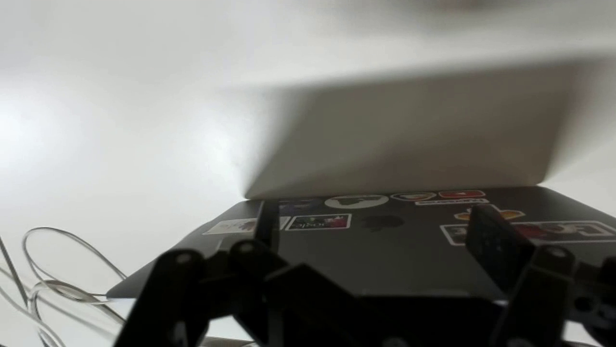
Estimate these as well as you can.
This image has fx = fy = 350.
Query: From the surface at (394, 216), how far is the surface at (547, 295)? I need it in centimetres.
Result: roughly 19.4 centimetres
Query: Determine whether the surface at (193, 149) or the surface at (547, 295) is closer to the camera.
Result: the surface at (547, 295)
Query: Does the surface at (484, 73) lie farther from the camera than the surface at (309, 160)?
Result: nope
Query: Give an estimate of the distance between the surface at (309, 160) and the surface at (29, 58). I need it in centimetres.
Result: roughly 30.7 centimetres
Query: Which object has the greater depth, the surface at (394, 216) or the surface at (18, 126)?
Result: the surface at (18, 126)
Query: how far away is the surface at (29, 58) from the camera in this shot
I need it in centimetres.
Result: roughly 36.4 centimetres
